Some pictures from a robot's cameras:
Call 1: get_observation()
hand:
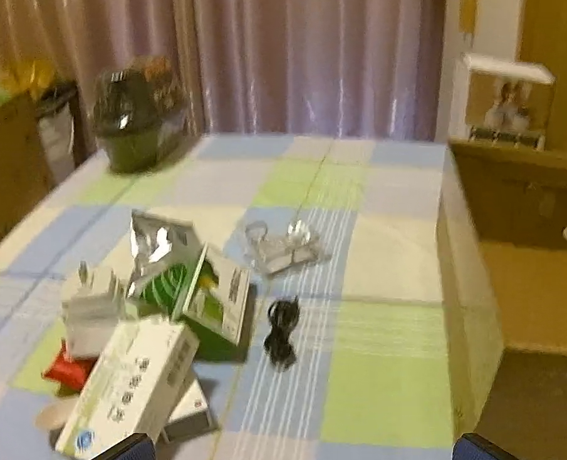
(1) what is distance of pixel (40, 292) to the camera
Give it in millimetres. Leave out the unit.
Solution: 507
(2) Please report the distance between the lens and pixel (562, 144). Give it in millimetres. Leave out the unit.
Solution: 782
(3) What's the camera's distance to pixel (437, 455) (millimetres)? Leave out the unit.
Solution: 300
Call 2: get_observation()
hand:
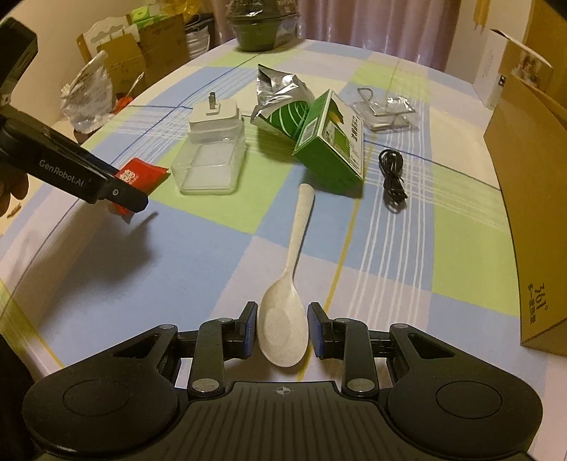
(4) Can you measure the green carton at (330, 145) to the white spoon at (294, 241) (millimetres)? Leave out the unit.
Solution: 81
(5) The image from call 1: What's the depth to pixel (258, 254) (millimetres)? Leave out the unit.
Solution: 508
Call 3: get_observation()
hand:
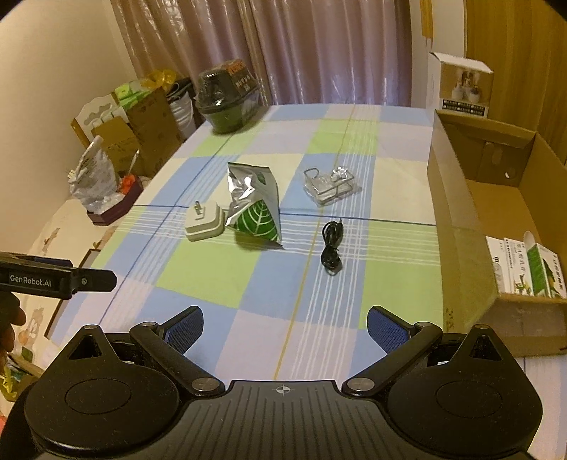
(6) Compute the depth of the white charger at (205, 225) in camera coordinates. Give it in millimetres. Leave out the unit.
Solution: 406
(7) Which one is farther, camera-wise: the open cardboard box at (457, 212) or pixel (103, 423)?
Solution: open cardboard box at (457, 212)
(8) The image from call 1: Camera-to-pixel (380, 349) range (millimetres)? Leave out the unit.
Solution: 402
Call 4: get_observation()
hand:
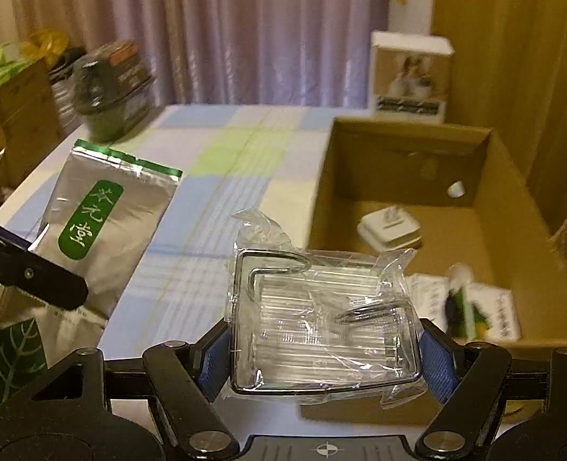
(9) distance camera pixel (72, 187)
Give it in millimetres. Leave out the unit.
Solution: 228
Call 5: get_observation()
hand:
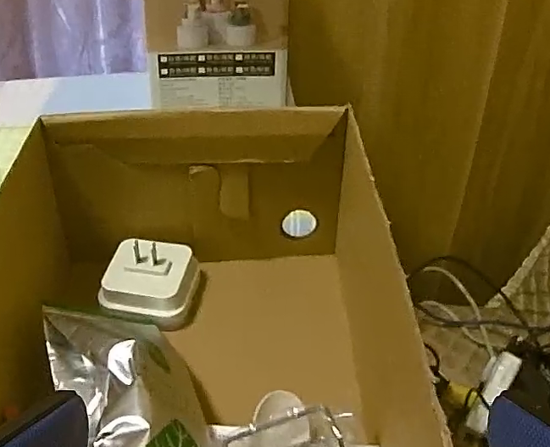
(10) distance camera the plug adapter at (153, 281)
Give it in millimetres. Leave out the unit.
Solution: 429
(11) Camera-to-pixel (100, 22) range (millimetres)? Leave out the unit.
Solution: 1559
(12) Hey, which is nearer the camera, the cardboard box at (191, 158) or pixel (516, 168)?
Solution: cardboard box at (191, 158)
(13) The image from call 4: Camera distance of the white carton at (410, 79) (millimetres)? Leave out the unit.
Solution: 611
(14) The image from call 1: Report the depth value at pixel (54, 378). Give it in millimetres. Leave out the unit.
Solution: 360
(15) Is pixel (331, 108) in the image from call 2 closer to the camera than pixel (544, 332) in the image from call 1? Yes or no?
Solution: yes
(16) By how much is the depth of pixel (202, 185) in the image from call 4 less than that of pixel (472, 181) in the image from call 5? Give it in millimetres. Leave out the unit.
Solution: 277
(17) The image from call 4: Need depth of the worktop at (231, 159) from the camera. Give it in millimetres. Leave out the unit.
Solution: 686
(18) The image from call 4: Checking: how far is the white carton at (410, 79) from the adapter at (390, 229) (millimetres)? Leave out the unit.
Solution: 295
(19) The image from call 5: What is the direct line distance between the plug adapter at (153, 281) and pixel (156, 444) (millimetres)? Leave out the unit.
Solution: 173
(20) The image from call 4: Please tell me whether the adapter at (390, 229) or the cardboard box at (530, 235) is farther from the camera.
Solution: adapter
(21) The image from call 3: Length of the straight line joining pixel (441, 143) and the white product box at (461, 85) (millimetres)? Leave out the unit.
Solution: 275
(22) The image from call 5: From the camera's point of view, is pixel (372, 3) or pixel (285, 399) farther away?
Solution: pixel (372, 3)
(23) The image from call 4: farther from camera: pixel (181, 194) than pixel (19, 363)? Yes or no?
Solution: yes
